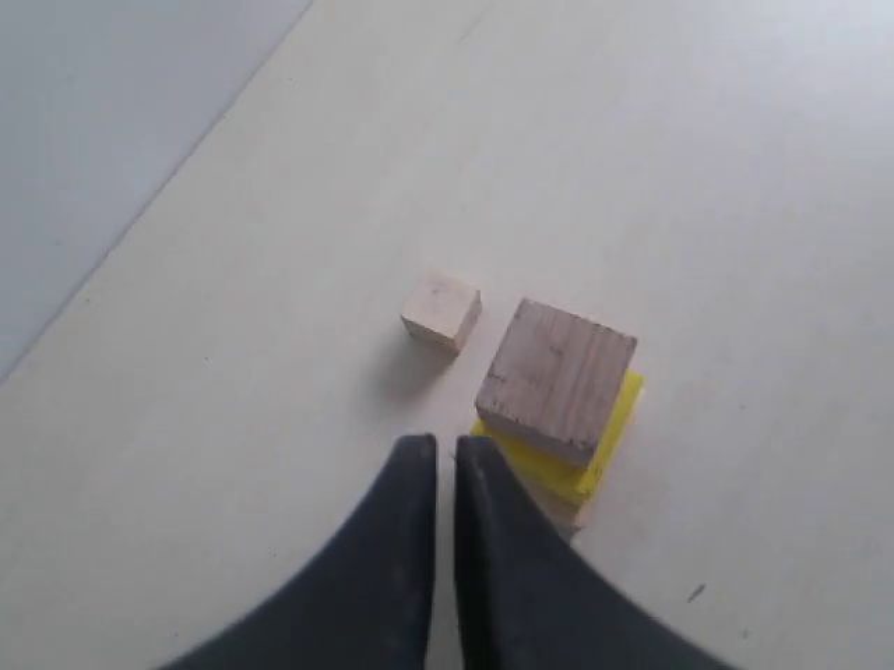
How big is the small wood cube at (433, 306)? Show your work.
Real size ≈ 4.6 cm
Edge pixels: (411, 297), (474, 324)
Apparent size = √((474 - 411)² + (324 - 297)²) = 69 px
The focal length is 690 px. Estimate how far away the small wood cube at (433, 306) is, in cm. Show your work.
Depth = focal length × real size / apparent size = 690 × 4.6 / 69 = 46.0 cm
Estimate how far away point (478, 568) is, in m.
0.085
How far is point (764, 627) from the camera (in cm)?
39.4
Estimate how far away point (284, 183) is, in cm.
54.2
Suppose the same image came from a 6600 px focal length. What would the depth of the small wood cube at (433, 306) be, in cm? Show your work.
Depth = focal length × real size / apparent size = 6600 × 4.6 / 69 = 440.0 cm
